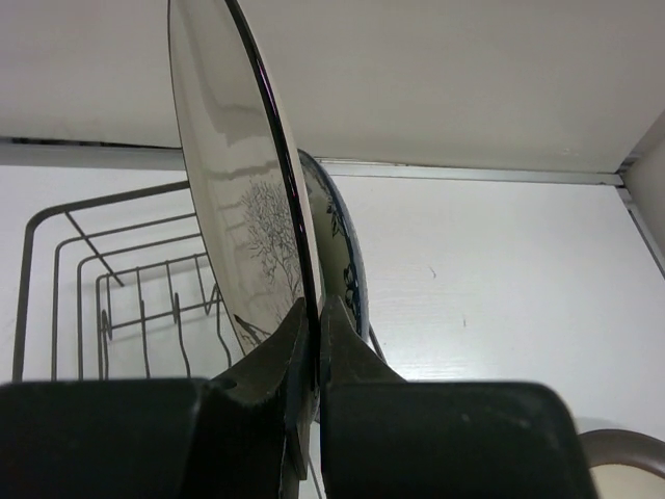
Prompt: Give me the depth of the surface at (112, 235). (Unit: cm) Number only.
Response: 48.0

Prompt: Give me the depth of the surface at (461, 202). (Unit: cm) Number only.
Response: 55.3

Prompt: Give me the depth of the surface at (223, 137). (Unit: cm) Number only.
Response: 19.0

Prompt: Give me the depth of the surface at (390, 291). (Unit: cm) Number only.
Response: 46.6

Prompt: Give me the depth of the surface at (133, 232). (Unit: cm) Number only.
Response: 48.4

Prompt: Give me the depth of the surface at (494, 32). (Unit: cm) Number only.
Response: 45.4

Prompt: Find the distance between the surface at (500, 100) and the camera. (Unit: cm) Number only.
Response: 52.6

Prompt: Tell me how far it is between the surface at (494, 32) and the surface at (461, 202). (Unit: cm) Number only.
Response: 20.3

